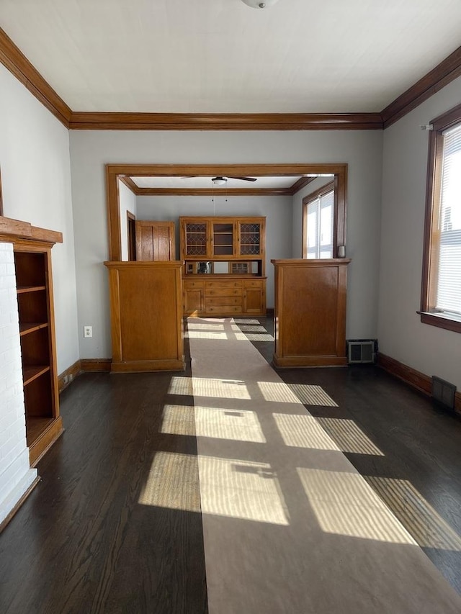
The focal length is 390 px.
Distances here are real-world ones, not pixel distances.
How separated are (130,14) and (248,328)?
497cm

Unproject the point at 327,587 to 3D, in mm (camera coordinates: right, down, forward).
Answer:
(347, 1004, 1414)

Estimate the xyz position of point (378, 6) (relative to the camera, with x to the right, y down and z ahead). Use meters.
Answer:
(0.90, -1.83, 2.40)

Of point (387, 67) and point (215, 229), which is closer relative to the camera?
point (387, 67)

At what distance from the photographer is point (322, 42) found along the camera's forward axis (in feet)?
9.13

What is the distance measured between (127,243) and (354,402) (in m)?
5.12

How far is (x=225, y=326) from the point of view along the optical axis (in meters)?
7.04

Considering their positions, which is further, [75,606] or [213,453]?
[213,453]

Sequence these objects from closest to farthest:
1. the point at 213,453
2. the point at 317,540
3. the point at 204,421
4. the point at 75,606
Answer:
the point at 75,606 < the point at 317,540 < the point at 213,453 < the point at 204,421

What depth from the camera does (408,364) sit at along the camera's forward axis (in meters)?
3.79

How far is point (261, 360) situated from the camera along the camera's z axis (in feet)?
15.2

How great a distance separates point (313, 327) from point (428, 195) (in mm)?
1726

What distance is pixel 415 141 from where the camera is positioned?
11.9 feet

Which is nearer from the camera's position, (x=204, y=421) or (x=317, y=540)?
(x=317, y=540)

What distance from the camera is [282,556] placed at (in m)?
1.56

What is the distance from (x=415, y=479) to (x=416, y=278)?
2096 mm

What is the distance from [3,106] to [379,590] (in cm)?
346

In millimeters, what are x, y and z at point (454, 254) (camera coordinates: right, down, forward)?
(1796, -422, 3170)

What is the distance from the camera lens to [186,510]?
1.87 metres

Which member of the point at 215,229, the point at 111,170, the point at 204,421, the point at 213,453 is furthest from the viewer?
the point at 215,229

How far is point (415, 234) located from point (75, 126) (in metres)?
3.53

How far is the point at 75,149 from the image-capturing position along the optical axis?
4.12m

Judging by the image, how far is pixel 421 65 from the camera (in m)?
3.12
